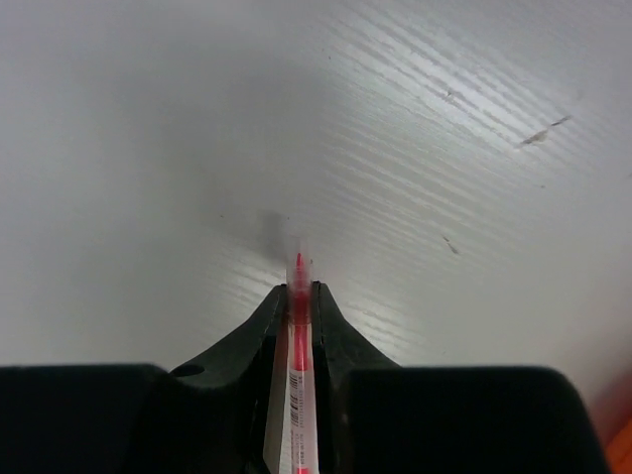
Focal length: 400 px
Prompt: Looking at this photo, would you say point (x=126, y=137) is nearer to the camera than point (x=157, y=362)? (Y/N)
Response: Y

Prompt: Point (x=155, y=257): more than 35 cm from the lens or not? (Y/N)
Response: N

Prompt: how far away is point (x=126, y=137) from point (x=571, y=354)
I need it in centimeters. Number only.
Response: 21.4

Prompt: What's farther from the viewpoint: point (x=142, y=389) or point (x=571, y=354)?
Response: point (x=571, y=354)

